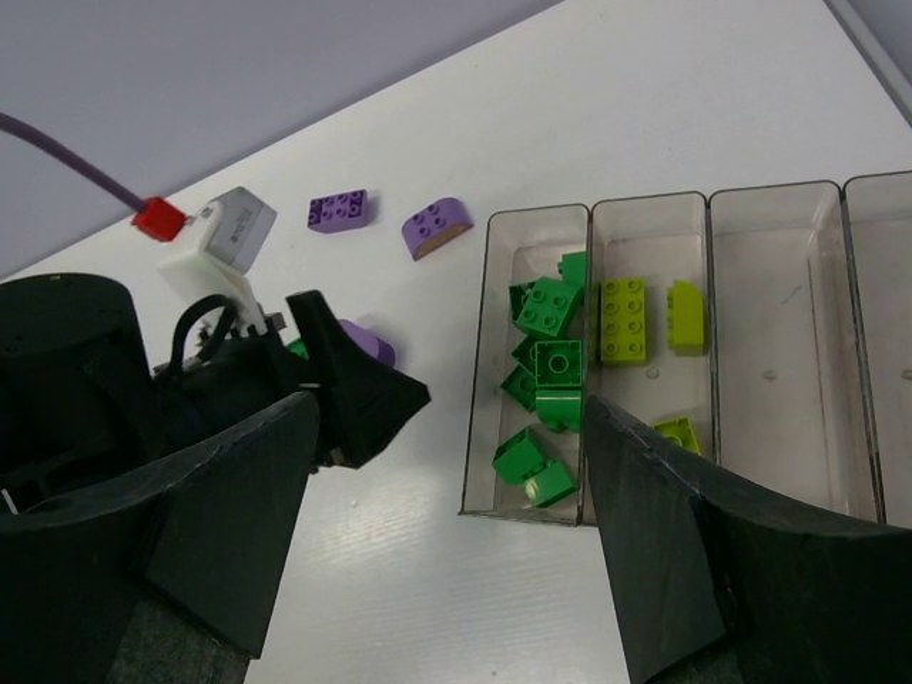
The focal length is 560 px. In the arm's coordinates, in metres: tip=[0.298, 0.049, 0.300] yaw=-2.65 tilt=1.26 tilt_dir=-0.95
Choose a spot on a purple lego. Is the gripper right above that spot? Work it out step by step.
Purple lego: at (445, 220)
Where the gripper would land: (616, 494)
Offset right in the picture ~ -0.122 m
Offset up in the picture ~ 0.236 m
Picture right, in the arm's axes = (cos(yaw), sin(yaw)) = (cos(-2.65), sin(-2.65)) = (-0.882, -0.472)
Picture up, in the arm's axes = (-sin(yaw), cos(yaw)) = (0.472, -0.882)
Move = offset right * picture right + offset up * picture up = -0.122 * (-0.882, -0.472) + 0.236 * (0.472, -0.882) = (0.219, -0.151) m
Target = tip + move = (0.298, 0.049) + (0.219, -0.151) = (0.517, -0.102) m
Length of the move = sqrt(0.219**2 + (-0.151)**2) = 0.266 m
Lined up (within 0.02 m)? 0.266 >= 0.02, so no
